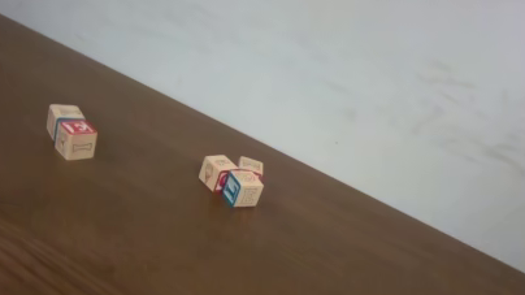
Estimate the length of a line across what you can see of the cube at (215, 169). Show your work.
Real size ≈ 4.1 cm
Endpoints: (205, 185), (225, 156)
Size in the image = √((225 − 205)² + (185 − 156)²) = 35 px
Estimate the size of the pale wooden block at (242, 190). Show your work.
Real size ≈ 4.4 cm
Endpoints: (237, 207), (249, 170)
Size in the image = √((249 − 237)² + (207 − 170)²) = 39 px
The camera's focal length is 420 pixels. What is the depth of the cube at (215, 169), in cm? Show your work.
Distance from the camera = focal length × real size / size in the image = 420 × 4.1 / 35 = 49.2 cm
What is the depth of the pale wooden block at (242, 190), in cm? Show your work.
Distance from the camera = focal length × real size / size in the image = 420 × 4.4 / 39 = 47.4 cm
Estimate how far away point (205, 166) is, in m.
0.486
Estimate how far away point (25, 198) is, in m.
0.363
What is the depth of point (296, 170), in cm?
61.4
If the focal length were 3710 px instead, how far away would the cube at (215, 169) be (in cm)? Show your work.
Distance from the camera = focal length × real size / size in the image = 3710 × 4.1 / 35 = 434.6 cm
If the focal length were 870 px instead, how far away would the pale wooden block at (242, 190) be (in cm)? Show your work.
Distance from the camera = focal length × real size / size in the image = 870 × 4.4 / 39 = 98.2 cm
